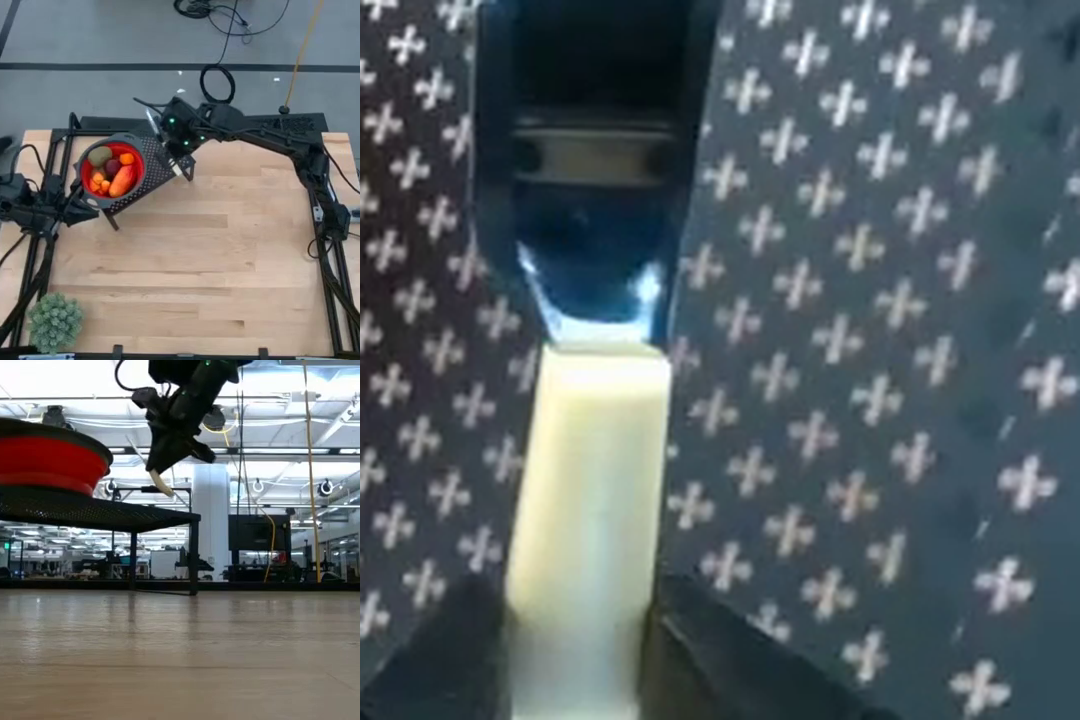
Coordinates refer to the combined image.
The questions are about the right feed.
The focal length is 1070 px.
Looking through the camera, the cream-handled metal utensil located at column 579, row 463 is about 93 mm away.
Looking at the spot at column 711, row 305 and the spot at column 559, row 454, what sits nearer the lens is the spot at column 559, row 454.
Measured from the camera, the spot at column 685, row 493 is 176 mm away.
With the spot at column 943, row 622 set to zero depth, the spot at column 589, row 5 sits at -85 mm.
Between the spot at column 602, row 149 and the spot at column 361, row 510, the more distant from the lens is the spot at column 361, row 510.
